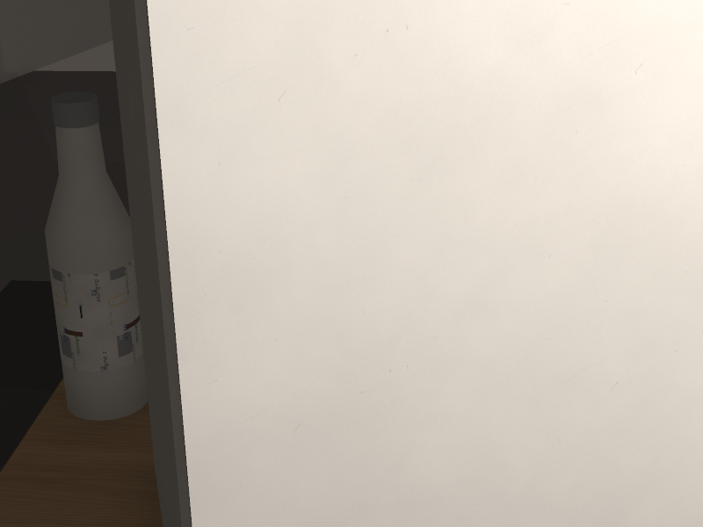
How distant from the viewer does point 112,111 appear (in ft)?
16.140

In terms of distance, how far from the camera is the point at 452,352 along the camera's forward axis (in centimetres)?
43.7

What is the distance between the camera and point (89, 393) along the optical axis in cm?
86.0

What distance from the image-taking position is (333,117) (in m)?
0.393

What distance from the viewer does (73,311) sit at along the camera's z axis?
835 mm

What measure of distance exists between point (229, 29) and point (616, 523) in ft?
0.835

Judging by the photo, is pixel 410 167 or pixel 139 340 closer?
pixel 410 167

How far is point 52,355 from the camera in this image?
234.6 centimetres

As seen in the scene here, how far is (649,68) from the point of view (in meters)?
0.412

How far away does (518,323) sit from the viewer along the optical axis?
0.439 metres

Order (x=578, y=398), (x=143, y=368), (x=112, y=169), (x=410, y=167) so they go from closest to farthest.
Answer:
(x=410, y=167) → (x=578, y=398) → (x=143, y=368) → (x=112, y=169)

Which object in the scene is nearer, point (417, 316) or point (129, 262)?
point (417, 316)

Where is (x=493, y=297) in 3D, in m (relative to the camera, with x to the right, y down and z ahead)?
(0.051, 0.012, 0.432)

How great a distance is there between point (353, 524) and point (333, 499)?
0.049ft

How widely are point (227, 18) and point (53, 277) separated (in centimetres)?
50.1

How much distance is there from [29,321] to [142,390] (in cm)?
168.8

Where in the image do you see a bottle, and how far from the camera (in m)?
(92,271), 0.822 m

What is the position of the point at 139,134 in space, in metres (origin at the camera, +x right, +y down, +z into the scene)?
(-0.079, -0.048, 0.447)
